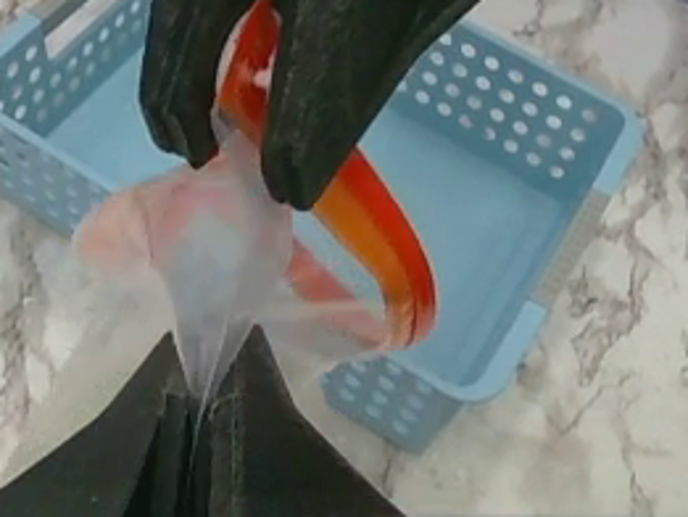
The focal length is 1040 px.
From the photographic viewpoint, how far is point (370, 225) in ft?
0.503

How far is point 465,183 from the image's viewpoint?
60.9 centimetres

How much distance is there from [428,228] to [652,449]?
0.164 m

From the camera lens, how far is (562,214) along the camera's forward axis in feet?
1.959

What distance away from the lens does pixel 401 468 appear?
1.672 ft

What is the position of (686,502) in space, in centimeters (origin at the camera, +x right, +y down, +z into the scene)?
(16.8, 12.0, 52.9)

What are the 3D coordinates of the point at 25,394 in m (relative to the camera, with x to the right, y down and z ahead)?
(-0.154, 0.065, 0.491)

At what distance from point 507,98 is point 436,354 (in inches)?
6.02

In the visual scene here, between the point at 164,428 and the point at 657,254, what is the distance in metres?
0.549

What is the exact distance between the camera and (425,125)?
626 millimetres

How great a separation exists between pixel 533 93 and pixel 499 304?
11.8 cm

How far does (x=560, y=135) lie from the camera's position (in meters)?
0.585

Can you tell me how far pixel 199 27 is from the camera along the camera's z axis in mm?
121

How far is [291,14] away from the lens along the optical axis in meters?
0.115

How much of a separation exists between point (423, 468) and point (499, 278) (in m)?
0.123

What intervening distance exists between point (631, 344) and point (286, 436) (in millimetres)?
502

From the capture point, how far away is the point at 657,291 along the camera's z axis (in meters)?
0.598

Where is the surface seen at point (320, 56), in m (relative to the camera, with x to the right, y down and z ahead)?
(-0.003, -0.023, 0.116)
